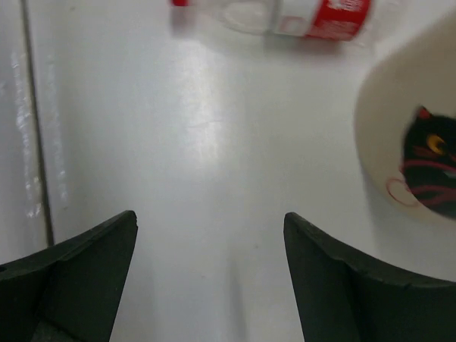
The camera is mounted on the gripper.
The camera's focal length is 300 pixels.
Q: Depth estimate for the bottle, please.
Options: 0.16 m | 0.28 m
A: 0.28 m
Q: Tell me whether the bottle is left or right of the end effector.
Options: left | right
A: right
